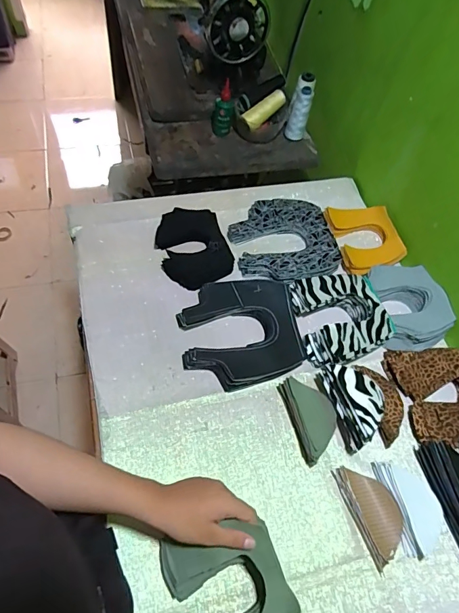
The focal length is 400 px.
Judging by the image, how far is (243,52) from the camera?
3.032 feet

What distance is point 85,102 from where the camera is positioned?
217.8 centimetres

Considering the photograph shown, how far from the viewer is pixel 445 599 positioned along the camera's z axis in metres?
0.513

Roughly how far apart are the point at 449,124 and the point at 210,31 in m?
0.520

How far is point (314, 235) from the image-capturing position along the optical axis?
792 mm

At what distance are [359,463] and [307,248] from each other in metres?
0.384

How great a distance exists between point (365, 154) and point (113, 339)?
25.93 inches

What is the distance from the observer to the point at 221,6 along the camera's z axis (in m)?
0.828

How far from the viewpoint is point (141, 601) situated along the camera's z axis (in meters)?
0.465

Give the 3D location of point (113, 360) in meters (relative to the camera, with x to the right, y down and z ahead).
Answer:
(-0.182, 0.084, 0.619)

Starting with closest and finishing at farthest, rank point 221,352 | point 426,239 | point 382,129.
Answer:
point 221,352 → point 426,239 → point 382,129

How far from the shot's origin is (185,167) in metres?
0.896

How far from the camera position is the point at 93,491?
1.335 feet

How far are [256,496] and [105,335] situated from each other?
1.091 ft

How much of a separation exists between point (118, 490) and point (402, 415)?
43.2cm

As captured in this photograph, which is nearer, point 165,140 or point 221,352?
point 221,352

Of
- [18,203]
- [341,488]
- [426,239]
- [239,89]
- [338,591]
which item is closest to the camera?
[338,591]

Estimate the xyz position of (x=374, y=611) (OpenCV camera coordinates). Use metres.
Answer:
(0.178, 0.377, 0.499)

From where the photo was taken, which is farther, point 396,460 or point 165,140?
point 165,140

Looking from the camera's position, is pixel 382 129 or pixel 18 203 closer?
pixel 382 129

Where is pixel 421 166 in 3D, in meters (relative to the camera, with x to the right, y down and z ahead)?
(0.335, -0.244, 0.744)

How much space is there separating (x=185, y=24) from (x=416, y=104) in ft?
2.416

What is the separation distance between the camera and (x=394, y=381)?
2.160ft
